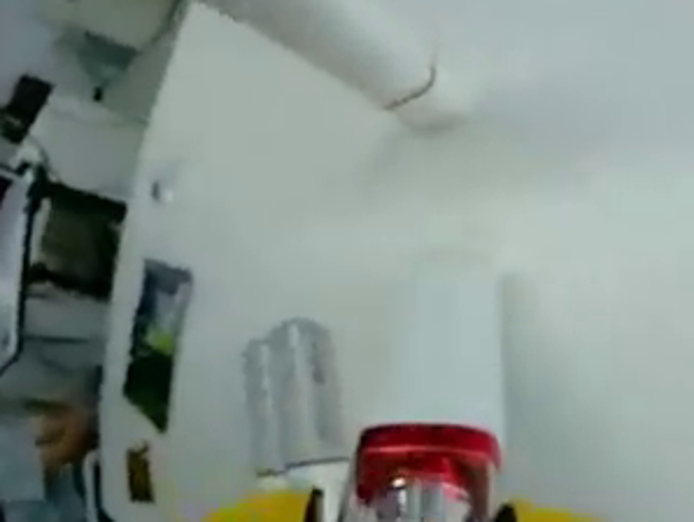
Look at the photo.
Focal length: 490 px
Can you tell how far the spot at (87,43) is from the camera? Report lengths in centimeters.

319.9

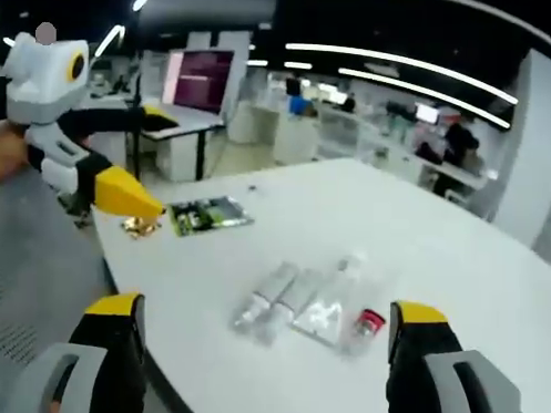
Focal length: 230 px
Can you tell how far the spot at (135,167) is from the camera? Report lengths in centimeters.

146.2

